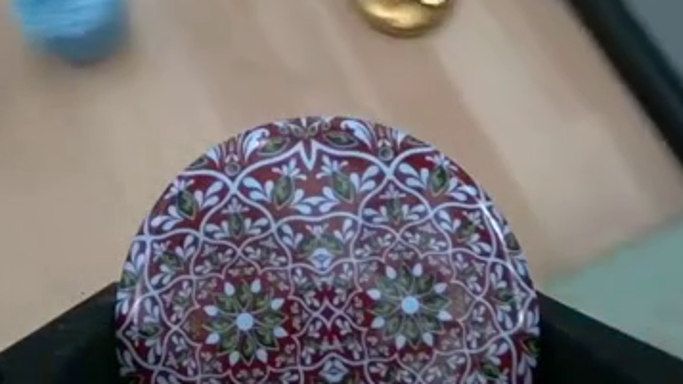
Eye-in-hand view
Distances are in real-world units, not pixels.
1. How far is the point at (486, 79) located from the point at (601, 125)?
around 7.5 centimetres
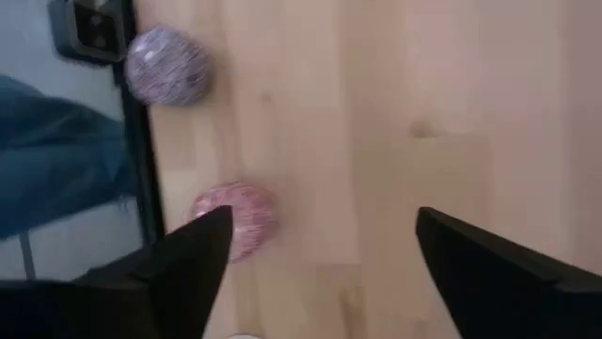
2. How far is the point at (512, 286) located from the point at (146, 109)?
around 30.9 centimetres
